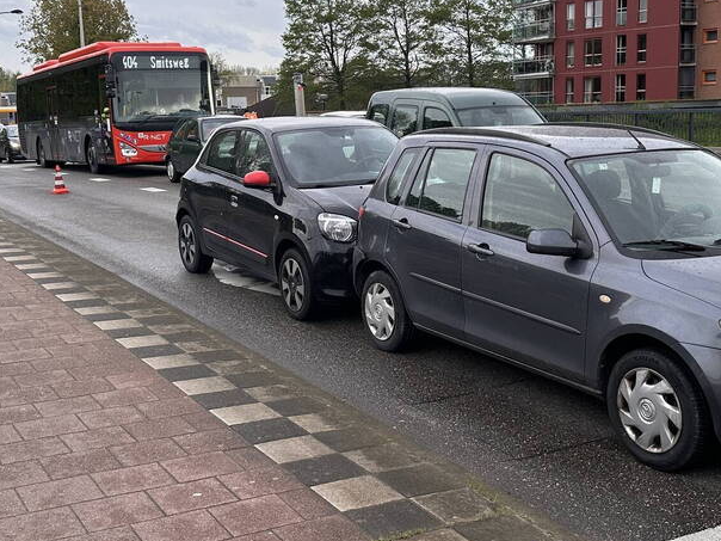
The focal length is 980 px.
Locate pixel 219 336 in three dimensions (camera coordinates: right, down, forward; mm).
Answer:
(-999, 462, 6969)

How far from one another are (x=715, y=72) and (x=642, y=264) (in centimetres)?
5883

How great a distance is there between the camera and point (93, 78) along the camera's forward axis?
82.6 feet

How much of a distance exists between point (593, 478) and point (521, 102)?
37.1ft

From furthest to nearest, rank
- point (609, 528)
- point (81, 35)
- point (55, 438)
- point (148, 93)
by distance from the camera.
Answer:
point (81, 35) → point (148, 93) → point (55, 438) → point (609, 528)

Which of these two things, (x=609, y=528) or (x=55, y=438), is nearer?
(x=609, y=528)

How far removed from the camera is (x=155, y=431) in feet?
16.1

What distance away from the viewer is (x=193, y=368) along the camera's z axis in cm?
612

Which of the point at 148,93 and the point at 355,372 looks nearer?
the point at 355,372

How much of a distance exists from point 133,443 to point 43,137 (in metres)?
28.6

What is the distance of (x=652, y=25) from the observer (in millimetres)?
60089

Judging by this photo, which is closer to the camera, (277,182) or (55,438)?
(55,438)

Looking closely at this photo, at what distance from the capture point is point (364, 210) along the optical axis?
681cm

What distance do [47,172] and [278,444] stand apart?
88.7ft

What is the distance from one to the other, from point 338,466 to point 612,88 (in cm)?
6298

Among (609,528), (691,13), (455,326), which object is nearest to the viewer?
(609,528)

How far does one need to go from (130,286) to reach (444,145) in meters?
3.98

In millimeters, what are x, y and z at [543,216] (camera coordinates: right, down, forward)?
(993, -292, 5280)

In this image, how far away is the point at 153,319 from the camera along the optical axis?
7562 millimetres

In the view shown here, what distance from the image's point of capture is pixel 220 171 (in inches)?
363

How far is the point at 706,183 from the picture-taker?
5412mm

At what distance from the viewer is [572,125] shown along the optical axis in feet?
20.1

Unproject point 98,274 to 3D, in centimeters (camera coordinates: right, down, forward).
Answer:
(-257, 3, 968)
